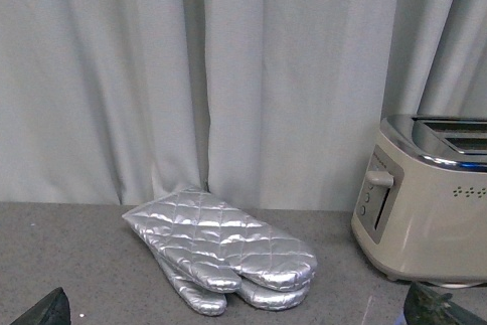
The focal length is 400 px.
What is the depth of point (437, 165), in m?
0.443
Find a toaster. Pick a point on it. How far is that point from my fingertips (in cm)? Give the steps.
Where the fingertips would meet: at (235, 296), depth: about 10.2 cm
Toaster: at (435, 214), depth: about 47.0 cm
Forward = object depth - fingertip depth = 47.0 - 10.2 = 36.8 cm
Right of the fingertips: about 27.3 cm
Down from the fingertips: about -2.8 cm
Total distance = sqrt(forward^2 + right^2 + down^2) = sqrt(36.8^2 + 27.3^2 + (-2.8)^2) = 45.9 cm
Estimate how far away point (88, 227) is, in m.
0.629
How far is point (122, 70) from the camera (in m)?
0.586
